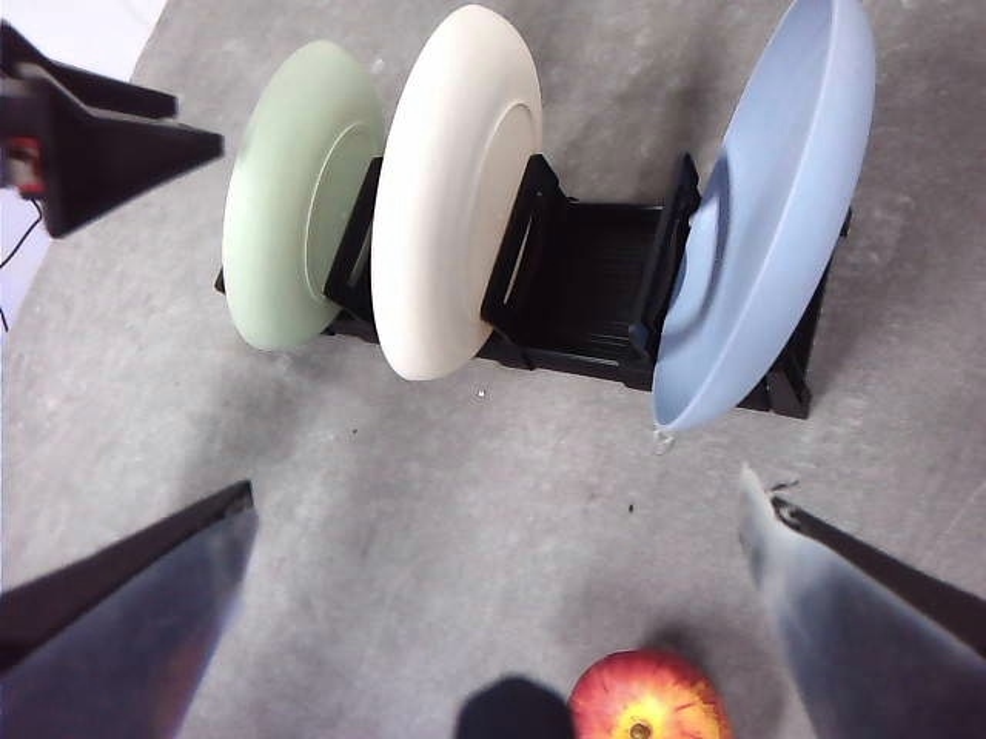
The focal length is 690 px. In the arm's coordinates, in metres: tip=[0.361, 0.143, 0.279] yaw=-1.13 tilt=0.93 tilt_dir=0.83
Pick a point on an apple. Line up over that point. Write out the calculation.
Apple: at (647, 699)
Spot straight below the gripper: (738, 635)
Offset right in the picture ≈ -0.032 m
Offset up in the picture ≈ -0.030 m
Picture right, in the arm's axes = (cos(yaw), sin(yaw)) = (cos(-1.13), sin(-1.13)) = (0.427, -0.904)
Picture up, in the arm's axes = (-sin(yaw), cos(yaw)) = (0.904, 0.427)
Move = offset right × picture right + offset up × picture up = -0.032 × (0.427, -0.904) + (-0.030) × (0.904, 0.427) = (-0.041, 0.016) m
New position = tip + move = (0.361, 0.143) + (-0.041, 0.016) = (0.320, 0.159) m
Distance to move = √((-0.041)² + 0.016²) = 0.044 m
Lined up before moving (within 0.02 m)? 0.044 ≥ 0.02, so no
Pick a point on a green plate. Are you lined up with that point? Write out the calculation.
Green plate: at (291, 193)
Spot straight below the gripper: (738, 635)
Offset right in the picture ≈ -0.185 m
Offset up in the picture ≈ 0.222 m
Picture right, in the arm's axes = (cos(yaw), sin(yaw)) = (cos(-1.13), sin(-1.13)) = (0.427, -0.904)
Picture up, in the arm's axes = (-sin(yaw), cos(yaw)) = (0.904, 0.427)
Move = offset right × picture right + offset up × picture up = -0.185 × (0.427, -0.904) + 0.222 × (0.904, 0.427) = (0.122, 0.262) m
New position = tip + move = (0.361, 0.143) + (0.122, 0.262) = (0.483, 0.405) m
Distance to move = √(0.122² + 0.262²) = 0.289 m
Lined up (within 0.02 m)? 0.289 ≥ 0.02, so no
